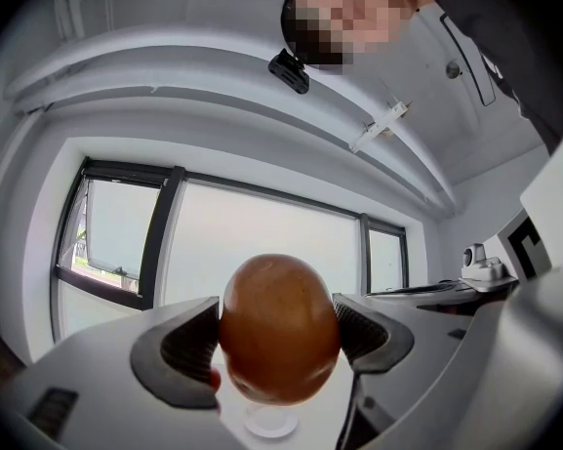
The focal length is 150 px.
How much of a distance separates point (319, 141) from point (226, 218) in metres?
0.802

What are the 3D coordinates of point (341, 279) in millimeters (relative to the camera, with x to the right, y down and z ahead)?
(527, 483, 1211)

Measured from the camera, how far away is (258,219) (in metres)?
1.045

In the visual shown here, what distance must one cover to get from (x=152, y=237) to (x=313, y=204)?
1144 millimetres

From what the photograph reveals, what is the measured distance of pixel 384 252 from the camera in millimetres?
1452

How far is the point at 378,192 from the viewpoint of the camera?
113.0 cm

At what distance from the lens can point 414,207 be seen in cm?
142.8

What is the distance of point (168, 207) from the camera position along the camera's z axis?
750 millimetres

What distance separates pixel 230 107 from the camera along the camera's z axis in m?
0.661

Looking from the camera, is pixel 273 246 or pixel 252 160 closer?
pixel 252 160

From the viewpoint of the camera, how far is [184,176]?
85.8 centimetres

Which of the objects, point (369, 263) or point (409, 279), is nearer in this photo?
point (369, 263)

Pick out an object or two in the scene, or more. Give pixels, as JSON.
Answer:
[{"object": "small white plate", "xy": [270, 423]}]

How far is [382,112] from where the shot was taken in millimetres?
568

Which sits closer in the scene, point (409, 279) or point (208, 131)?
point (208, 131)

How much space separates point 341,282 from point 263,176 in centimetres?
108.9

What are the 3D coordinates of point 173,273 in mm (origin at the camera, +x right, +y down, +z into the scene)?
(-659, 299, 753)

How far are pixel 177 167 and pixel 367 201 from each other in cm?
142.8
